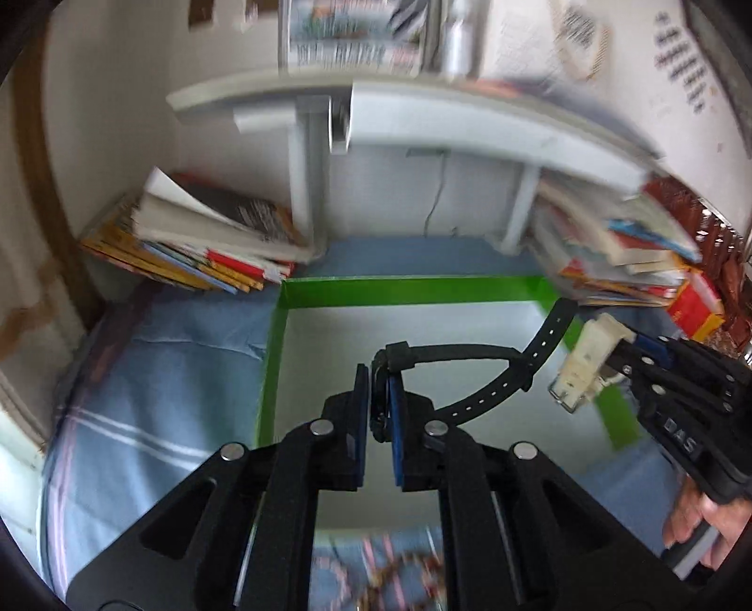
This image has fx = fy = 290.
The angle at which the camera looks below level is 44°.
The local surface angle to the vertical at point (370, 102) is 2°.
